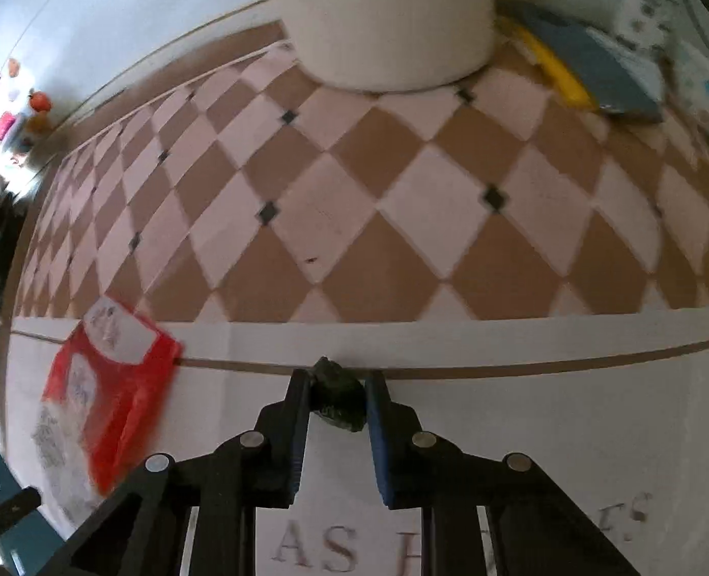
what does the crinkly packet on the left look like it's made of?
thin plastic film

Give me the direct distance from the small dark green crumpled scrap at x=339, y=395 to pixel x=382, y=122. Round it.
0.14 metres.

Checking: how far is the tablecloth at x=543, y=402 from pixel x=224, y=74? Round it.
0.33 metres.

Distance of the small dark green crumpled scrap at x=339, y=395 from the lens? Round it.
0.11 metres.

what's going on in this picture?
a black two-fingered gripper is holding a small dark lump over a patterned table covering, with a few packets and a pale round container around it.

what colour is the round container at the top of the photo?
it's an off-white or cream colour.

